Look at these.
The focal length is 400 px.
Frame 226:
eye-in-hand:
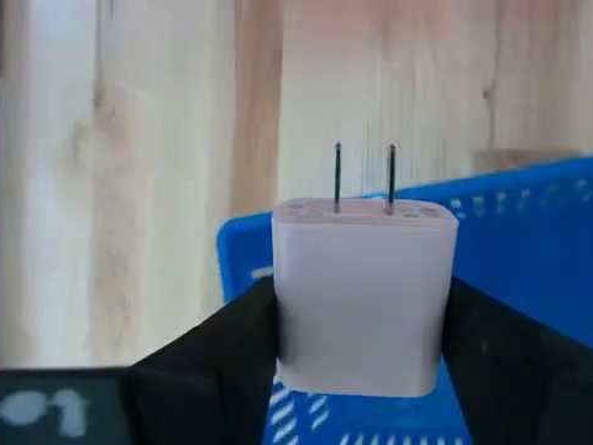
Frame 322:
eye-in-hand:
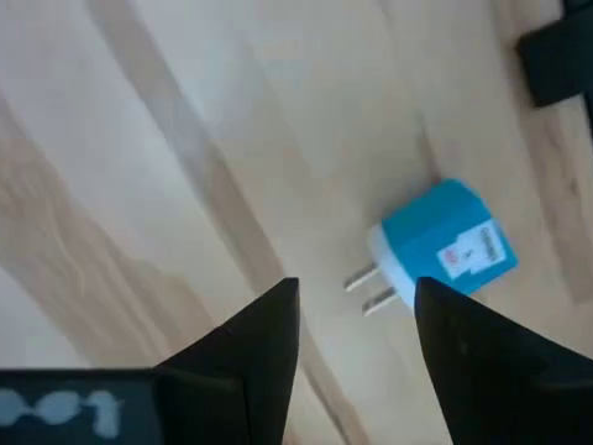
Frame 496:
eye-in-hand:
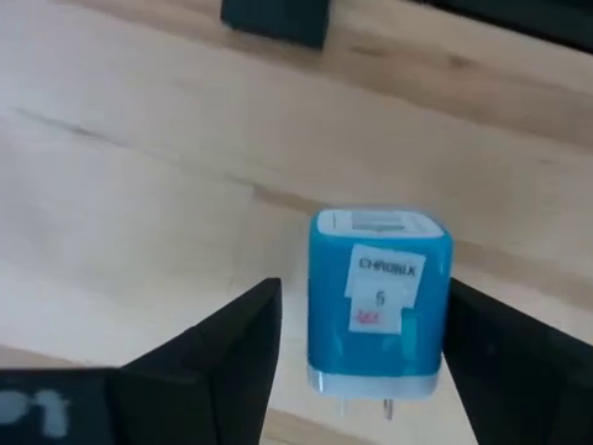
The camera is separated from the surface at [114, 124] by 12 cm.
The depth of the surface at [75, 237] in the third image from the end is 27 cm.
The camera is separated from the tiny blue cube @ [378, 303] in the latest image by 9 cm.
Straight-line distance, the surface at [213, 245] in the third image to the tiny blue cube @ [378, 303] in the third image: 6 cm.
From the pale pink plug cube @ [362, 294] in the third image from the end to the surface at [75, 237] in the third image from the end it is 24 cm.
